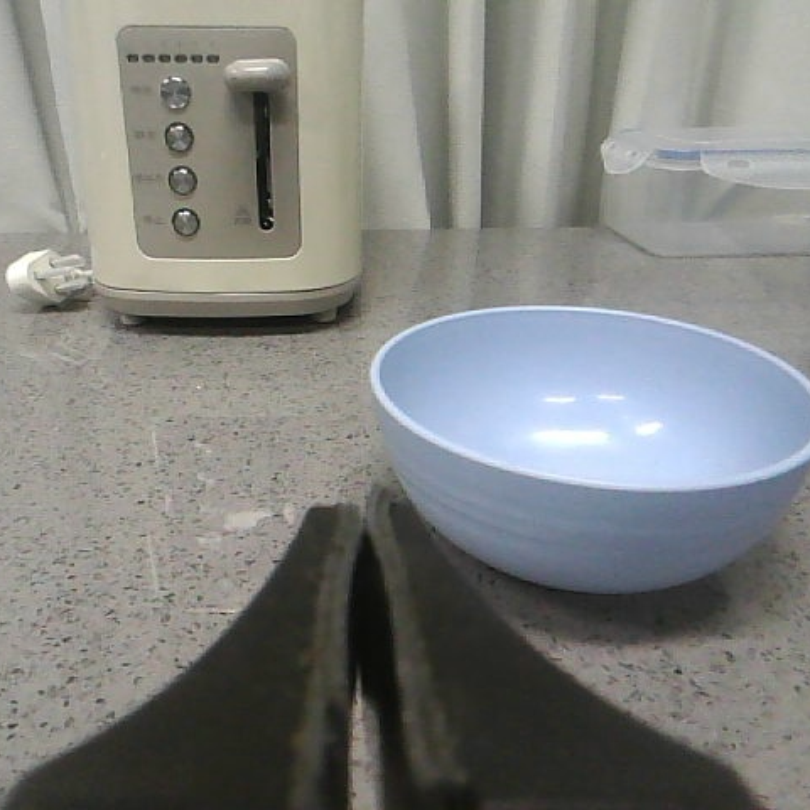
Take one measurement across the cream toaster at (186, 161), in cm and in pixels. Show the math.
Real size ≈ 13.8 cm
Edges: (85, 161), (360, 161)
Size in pixels = 360 - 85 = 275 px
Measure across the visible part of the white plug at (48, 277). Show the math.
Real size ≈ 3.3 cm
Edges: (48, 250), (48, 306)
Size in pixels = 306 - 250 = 56 px
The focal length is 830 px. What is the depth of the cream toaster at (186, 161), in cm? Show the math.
Depth = focal length · real size / size in pixels = 830 · 13.8 / 275 = 41.7 cm
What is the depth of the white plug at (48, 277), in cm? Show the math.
Depth = focal length · real size / size in pixels = 830 · 3.3 / 56 = 48.9 cm
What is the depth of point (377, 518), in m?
0.111
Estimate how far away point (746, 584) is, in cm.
25.3
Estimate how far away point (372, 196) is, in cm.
67.8
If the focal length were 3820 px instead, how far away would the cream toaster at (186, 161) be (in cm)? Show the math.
Depth = focal length · real size / size in pixels = 3820 · 13.8 / 275 = 191.7 cm
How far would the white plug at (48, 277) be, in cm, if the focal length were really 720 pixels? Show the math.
Depth = focal length · real size / size in pixels = 720 · 3.3 / 56 = 42.4 cm
